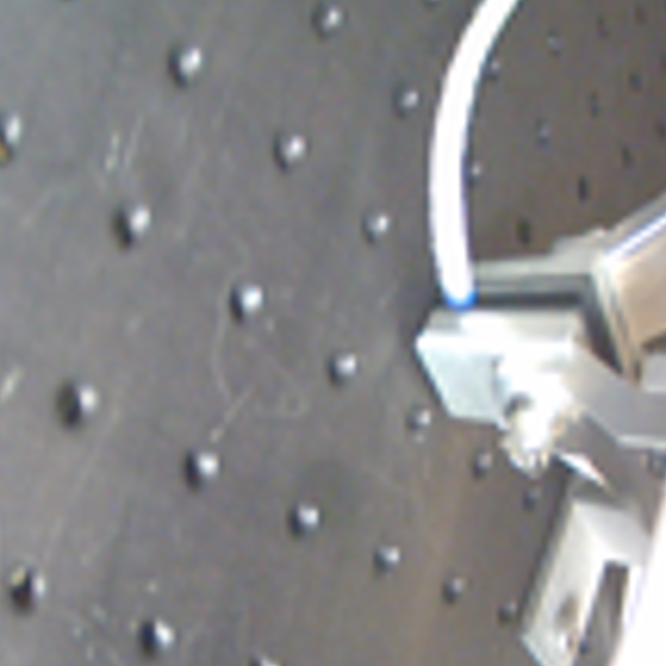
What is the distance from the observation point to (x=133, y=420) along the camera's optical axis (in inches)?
4.32

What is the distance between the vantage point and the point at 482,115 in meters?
0.166

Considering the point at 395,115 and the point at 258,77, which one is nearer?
the point at 258,77

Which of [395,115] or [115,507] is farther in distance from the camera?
[395,115]

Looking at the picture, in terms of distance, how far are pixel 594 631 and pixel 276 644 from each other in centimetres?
12.9

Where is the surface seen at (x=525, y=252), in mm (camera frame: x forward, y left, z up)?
(176, -53, 17)

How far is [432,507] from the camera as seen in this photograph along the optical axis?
15.3 centimetres

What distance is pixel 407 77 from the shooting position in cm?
14.9

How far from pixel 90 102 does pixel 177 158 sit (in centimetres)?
1.8

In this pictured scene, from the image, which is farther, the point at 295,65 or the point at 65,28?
the point at 295,65

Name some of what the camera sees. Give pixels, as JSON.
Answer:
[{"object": "cable", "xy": [457, 158]}]

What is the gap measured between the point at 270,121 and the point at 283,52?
0.012m

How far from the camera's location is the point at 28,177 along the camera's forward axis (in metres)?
0.098

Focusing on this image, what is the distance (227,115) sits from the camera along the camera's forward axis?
121mm

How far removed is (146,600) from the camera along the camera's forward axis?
11.0 cm

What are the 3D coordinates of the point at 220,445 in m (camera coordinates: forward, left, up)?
(0.120, 0.021, -0.015)

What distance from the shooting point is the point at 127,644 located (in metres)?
0.108
